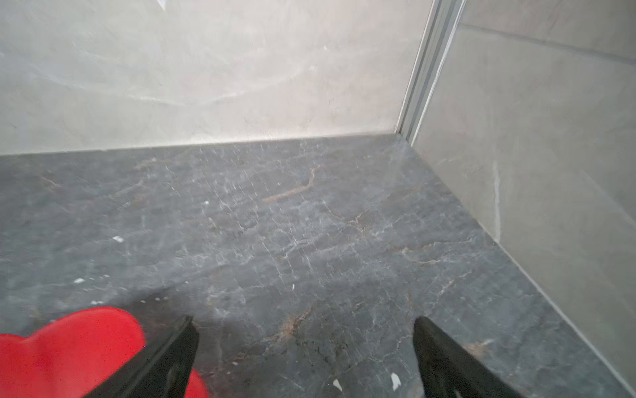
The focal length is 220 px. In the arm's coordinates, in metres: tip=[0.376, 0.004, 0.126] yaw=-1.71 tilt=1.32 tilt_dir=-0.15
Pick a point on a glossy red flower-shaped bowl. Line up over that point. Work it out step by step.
Glossy red flower-shaped bowl: pixel (58, 362)
Where the gripper would land: (303, 389)
Error right in the image: about -0.160 m
Error up in the image: about 0.007 m
Image right, in the arm's axes = (cos(yaw), sin(yaw)) = (cos(-1.71), sin(-1.71)) = (-0.139, -0.990)
Image up, in the arm's axes = (-sin(yaw), cos(yaw)) = (0.990, -0.139)
Move = error right * image right + error up * image up = -0.160 * (-0.139, -0.990) + 0.007 * (0.990, -0.139) = (0.029, 0.157) m
New position = tip + move = (0.376, 0.004) + (0.029, 0.157) = (0.405, 0.161) m
Length of the move = sqrt(0.029^2 + 0.157^2) = 0.160 m
Lined up before moving (within 0.02 m)? 0.160 >= 0.02, so no
